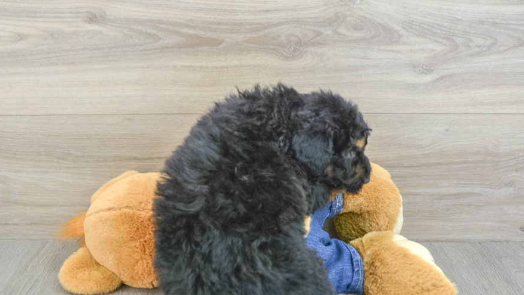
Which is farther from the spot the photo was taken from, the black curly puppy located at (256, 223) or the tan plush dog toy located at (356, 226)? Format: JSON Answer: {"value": "tan plush dog toy"}
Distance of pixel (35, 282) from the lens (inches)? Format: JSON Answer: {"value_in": 26.5}
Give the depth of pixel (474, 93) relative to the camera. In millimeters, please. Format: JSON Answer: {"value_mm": 661}
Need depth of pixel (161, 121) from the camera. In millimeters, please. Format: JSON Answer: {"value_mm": 685}
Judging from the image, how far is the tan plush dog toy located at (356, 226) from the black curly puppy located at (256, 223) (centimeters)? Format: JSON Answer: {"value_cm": 24.0}
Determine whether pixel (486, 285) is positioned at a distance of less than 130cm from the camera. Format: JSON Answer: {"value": true}
